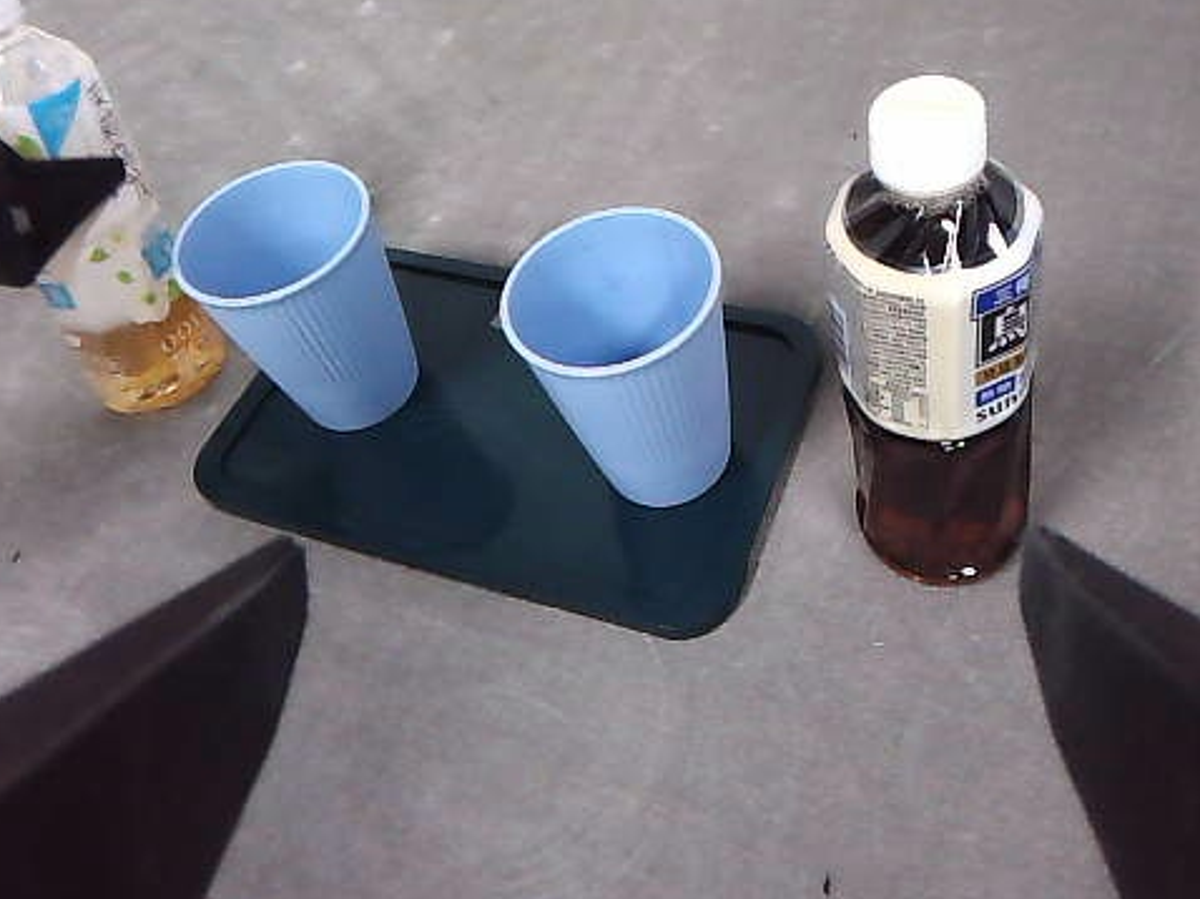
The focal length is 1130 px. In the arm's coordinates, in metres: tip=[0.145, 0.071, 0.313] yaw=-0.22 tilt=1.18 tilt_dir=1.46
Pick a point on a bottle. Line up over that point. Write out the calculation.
Bottle: pixel (16, 81)
Going straight down, the gripper lands: below the image
Error right in the image ≈ -0.288 m
Error up in the image ≈ 0.316 m
Image right, in the arm's axes = (cos(yaw), sin(yaw)) = (cos(-0.22), sin(-0.22)) = (0.976, -0.218)
Image up, in the arm's axes = (-sin(yaw), cos(yaw)) = (0.218, 0.976)
Move = error right × image right + error up × image up = -0.288 × (0.976, -0.218) + 0.316 × (0.218, 0.976) = (-0.212, 0.371) m
Goal = tip + move = (0.145, 0.071) + (-0.212, 0.371) = (-0.067, 0.442) m
Distance to move = √((-0.212)² + 0.371²) = 0.427 m
Lined up before moving (within 0.02 m)? 0.427 ≥ 0.02, so no
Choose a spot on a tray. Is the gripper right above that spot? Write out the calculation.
Tray: pixel (473, 488)
Going straight down, the gripper lands: below the image
Error right in the image ≈ -0.152 m
Error up in the image ≈ 0.229 m
Image right, in the arm's axes = (cos(yaw), sin(yaw)) = (cos(-0.22), sin(-0.22)) = (0.976, -0.218)
Image up, in the arm's axes = (-sin(yaw), cos(yaw)) = (0.218, 0.976)
Move = error right × image right + error up × image up = -0.152 × (0.976, -0.218) + 0.229 × (0.218, 0.976) = (-0.098, 0.257) m
Goal = tip + move = (0.145, 0.071) + (-0.098, 0.257) = (0.047, 0.328) m
Distance to move = √((-0.098)² + 0.257²) = 0.275 m
Lined up (within 0.02 m)? 0.275 ≥ 0.02, so no
